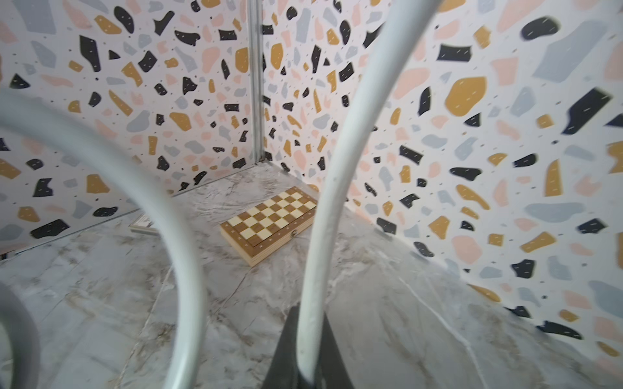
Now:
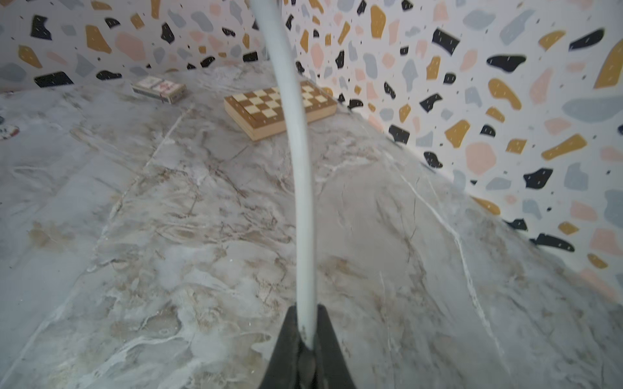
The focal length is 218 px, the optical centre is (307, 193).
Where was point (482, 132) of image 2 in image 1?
[462, 227]
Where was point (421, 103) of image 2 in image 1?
[401, 201]
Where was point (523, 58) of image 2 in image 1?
[479, 171]
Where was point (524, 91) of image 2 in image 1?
[488, 195]
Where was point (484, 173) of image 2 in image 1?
[474, 262]
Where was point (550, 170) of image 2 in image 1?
[532, 261]
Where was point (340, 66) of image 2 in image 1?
[322, 168]
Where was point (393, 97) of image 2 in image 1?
[375, 195]
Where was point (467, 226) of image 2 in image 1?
[475, 329]
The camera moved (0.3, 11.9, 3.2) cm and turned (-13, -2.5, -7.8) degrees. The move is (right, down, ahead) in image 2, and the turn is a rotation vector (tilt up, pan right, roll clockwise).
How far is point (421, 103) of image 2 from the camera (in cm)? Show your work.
Same point in image 1: (401, 201)
Lens distortion: small, but non-square pixels can throw off triangulation
Depth by eye ≈ 48.6 cm
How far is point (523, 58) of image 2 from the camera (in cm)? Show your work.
Same point in image 1: (479, 171)
Lens distortion: small, but non-square pixels can throw off triangulation
Depth by eye ≈ 34.9 cm
